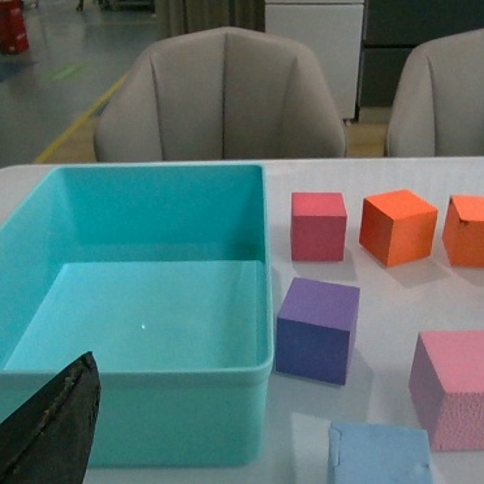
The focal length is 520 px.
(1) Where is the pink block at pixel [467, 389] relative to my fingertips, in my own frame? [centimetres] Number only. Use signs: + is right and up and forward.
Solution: (13.5, -18.7, 16.8)
